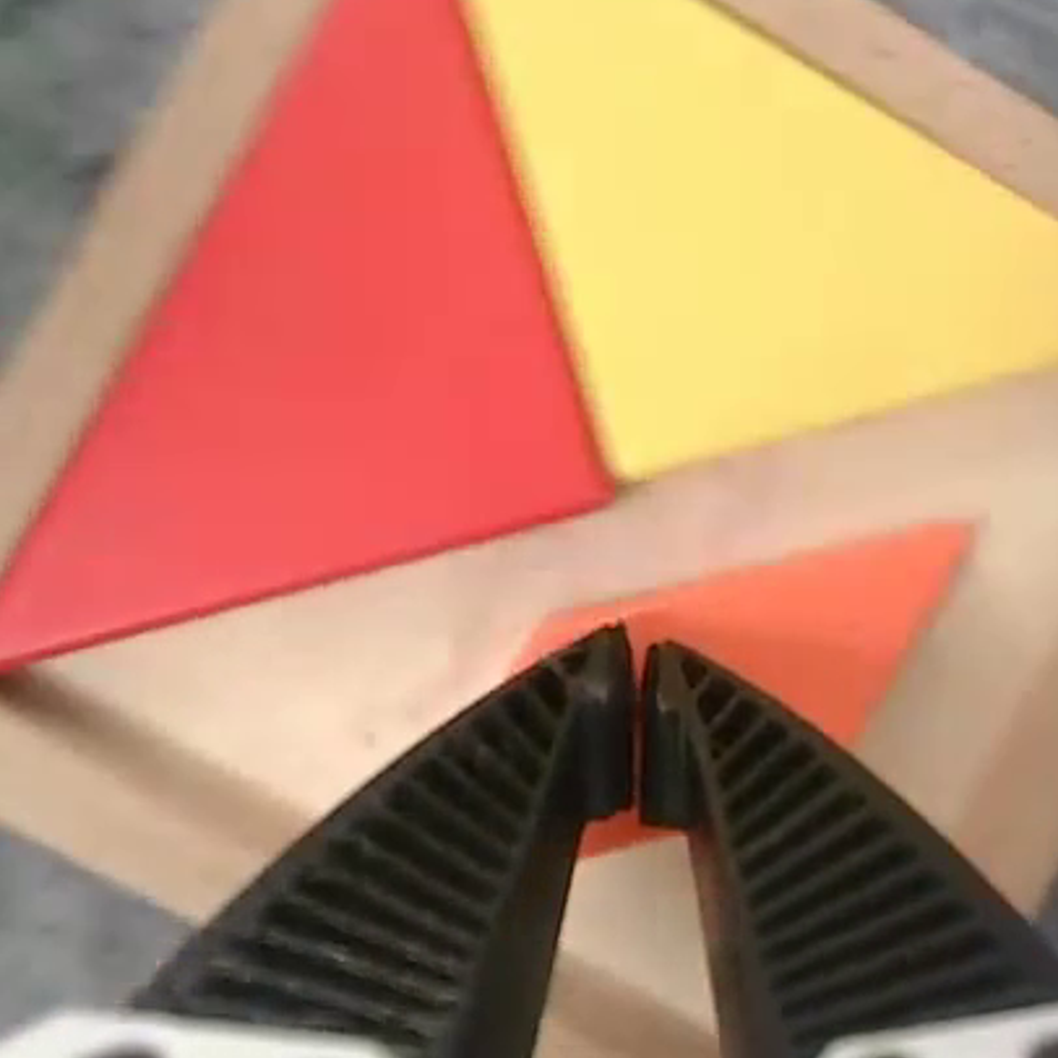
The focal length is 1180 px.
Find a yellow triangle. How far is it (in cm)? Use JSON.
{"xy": [777, 267], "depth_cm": 13.3}
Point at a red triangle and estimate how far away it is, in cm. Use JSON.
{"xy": [342, 397], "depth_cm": 13.0}
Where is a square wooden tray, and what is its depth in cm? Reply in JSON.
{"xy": [168, 757], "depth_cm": 13.2}
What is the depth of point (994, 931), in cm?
8.7
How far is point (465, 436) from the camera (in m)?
0.13
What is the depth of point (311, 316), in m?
0.13
